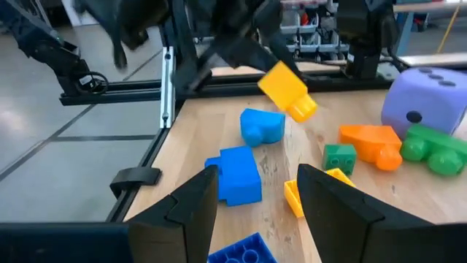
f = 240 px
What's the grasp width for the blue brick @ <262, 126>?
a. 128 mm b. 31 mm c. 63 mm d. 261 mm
c. 63 mm
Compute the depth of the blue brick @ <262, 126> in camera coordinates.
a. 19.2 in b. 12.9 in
b. 12.9 in
